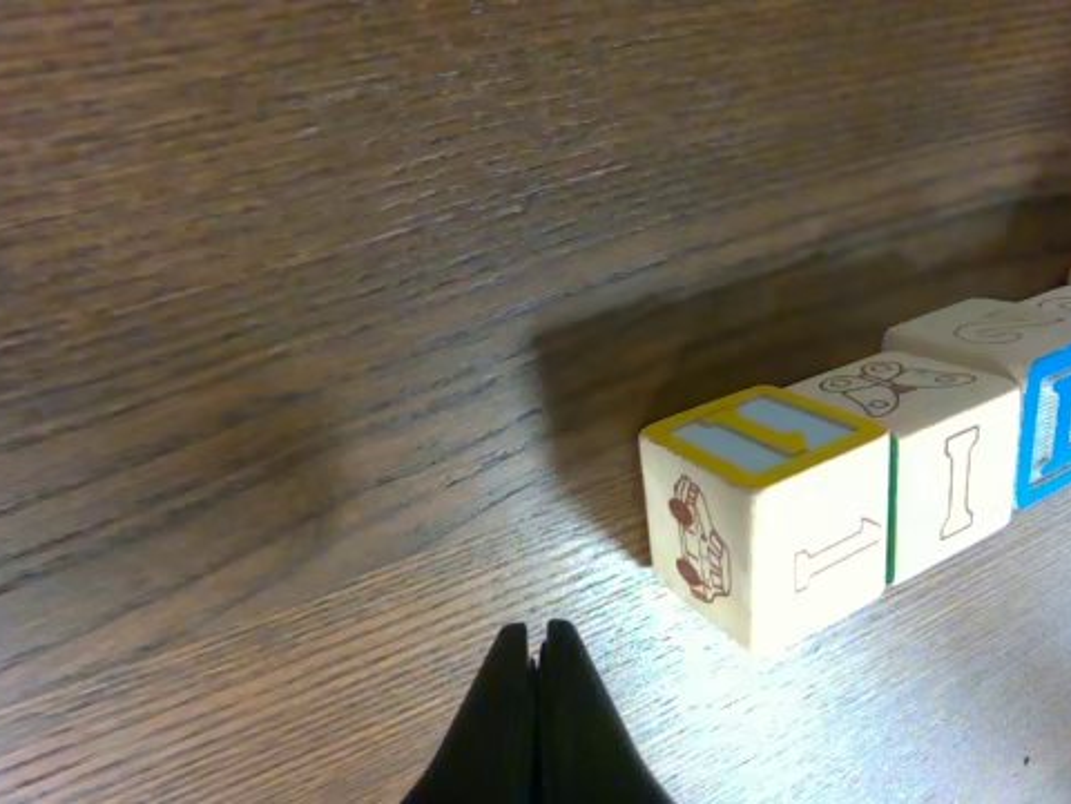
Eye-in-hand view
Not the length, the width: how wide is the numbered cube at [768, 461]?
Roughly 0.039 m.
